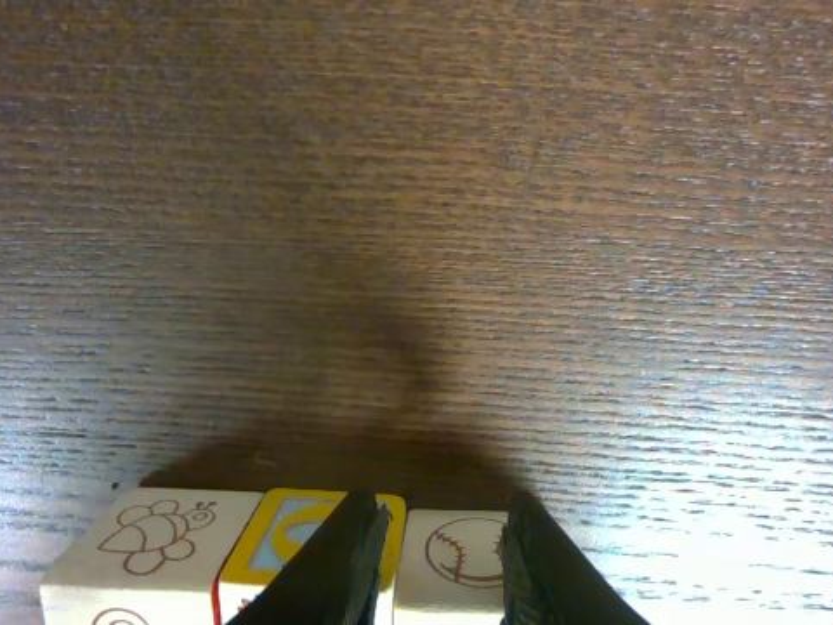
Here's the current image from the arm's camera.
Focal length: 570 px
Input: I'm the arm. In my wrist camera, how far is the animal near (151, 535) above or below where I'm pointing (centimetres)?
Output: down: 1.2 cm
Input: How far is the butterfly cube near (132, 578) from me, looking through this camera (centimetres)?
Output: roughly 9.6 cm
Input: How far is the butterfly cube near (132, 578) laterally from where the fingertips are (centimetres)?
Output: left: 5.2 cm
